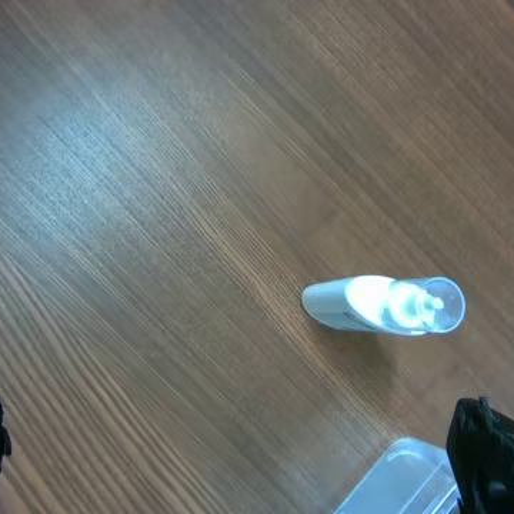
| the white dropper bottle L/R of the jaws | right |
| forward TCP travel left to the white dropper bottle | 6.7 inches |
